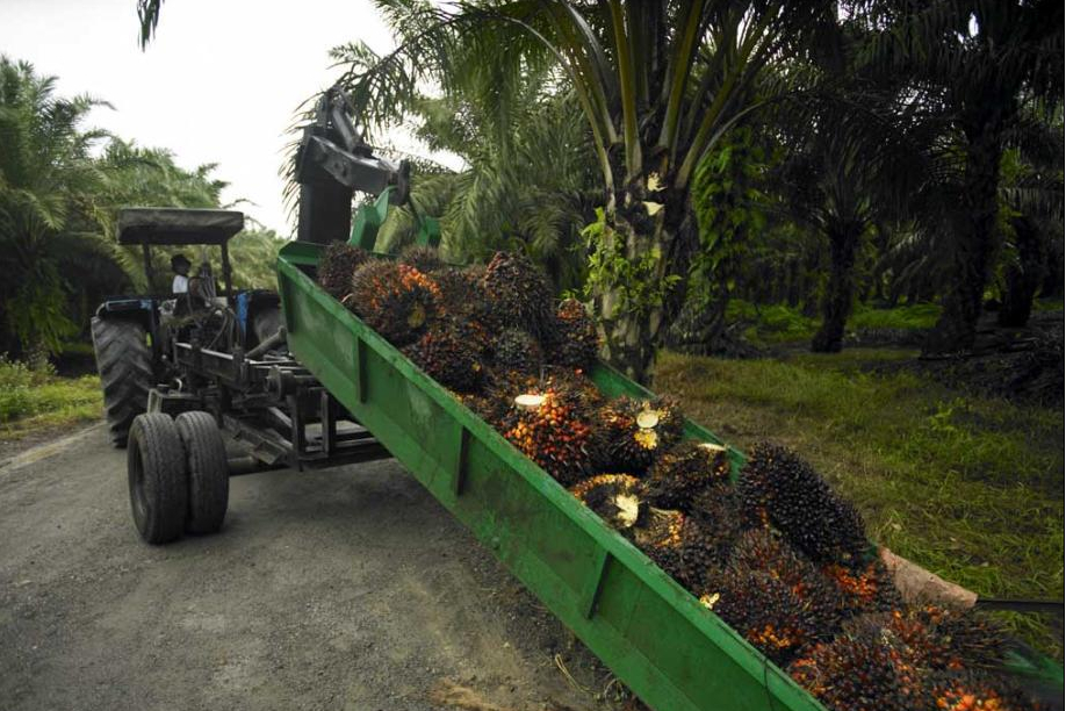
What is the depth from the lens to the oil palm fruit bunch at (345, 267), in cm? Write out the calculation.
Edge pixels: (353, 245), (328, 292)
Real span across the line of sight ≈ 29.1 cm
Span in the image = √((353 - 328)² + (292 - 245)²) = 53 px
Focal length ≈ 700 px
Distance = focal length · real span / span in the image = 700 · 29.1 / 53 = 384.3 cm
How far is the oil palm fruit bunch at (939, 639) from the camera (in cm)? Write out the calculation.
Edge pixels: (883, 626), (1011, 643)
Real span across the line of sight ≈ 37.2 cm
Span in the image = √((1011 - 883)² + (643 - 626)²) = 129 px
Distance = focal length · real span / span in the image = 700 · 37.2 / 129 = 201.9 cm
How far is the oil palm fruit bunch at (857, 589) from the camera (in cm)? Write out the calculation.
Edge pixels: (823, 568), (902, 601)
Real span across the line of sight ≈ 28.6 cm
Span in the image = √((902 - 823)² + (601 - 568)²) = 86 px
Distance = focal length · real span / span in the image = 700 · 28.6 / 86 = 232.8 cm
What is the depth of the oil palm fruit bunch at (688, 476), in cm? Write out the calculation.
Edge pixels: (650, 503), (724, 446)
Real span across the line of sight ≈ 36.6 cm
Span in the image = √((724 - 650)² + (503 - 446)²) = 93 px
Distance = focal length · real span / span in the image = 700 · 36.6 / 93 = 275.5 cm
